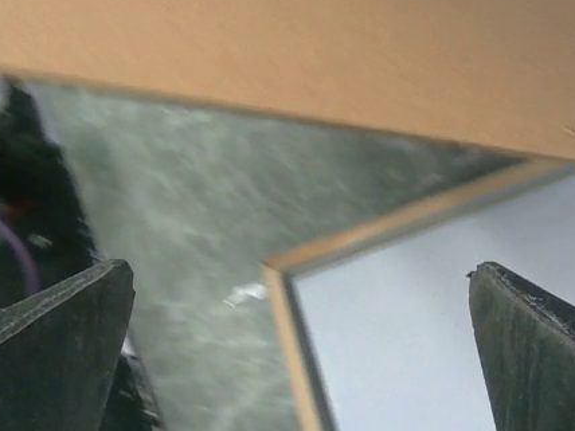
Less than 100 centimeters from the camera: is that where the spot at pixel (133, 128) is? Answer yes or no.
Yes.
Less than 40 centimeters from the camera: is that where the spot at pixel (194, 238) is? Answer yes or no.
No.
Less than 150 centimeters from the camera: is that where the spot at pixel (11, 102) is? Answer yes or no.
Yes.
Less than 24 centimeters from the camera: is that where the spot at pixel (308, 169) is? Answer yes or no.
No.
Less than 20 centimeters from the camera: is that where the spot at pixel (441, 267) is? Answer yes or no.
No.
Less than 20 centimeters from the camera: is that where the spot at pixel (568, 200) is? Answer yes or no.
No.
